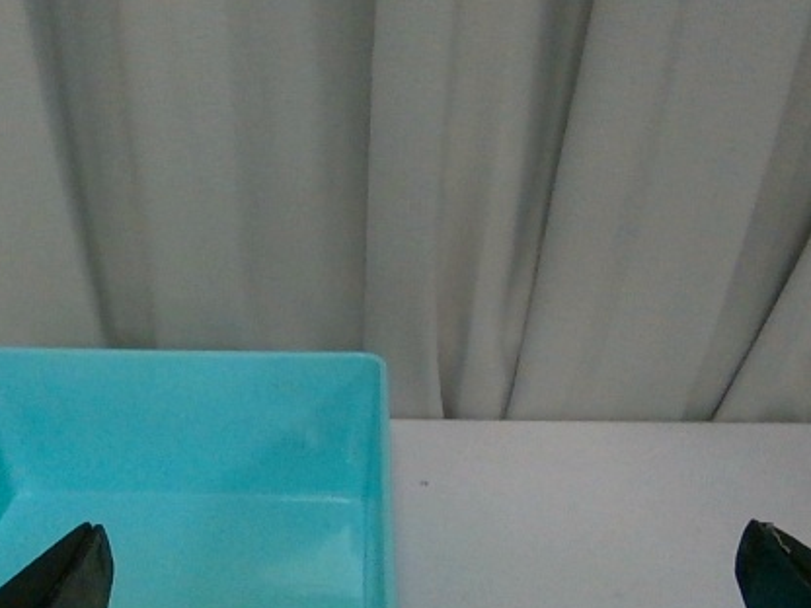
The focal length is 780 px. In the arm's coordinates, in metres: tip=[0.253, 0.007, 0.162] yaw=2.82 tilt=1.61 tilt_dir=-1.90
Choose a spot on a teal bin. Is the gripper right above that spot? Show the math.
Teal bin: at (232, 472)
Going straight down, the gripper lands: below the image
Offset right in the image ≈ -0.070 m
Offset up in the image ≈ 0.310 m
Image right, in the arm's axes = (cos(yaw), sin(yaw)) = (cos(2.82), sin(2.82)) = (-0.949, 0.316)
Image up, in the arm's axes = (-sin(yaw), cos(yaw)) = (-0.316, -0.949)
Move = offset right × image right + offset up × image up = -0.070 × (-0.949, 0.316) + 0.310 × (-0.316, -0.949) = (-0.032, -0.316) m
Target = tip + move = (0.253, 0.007) + (-0.032, -0.316) = (0.221, -0.309) m
Distance to move = √((-0.032)² + (-0.316)²) = 0.318 m
Lined up (within 0.02 m)? 0.318 ≥ 0.02, so no
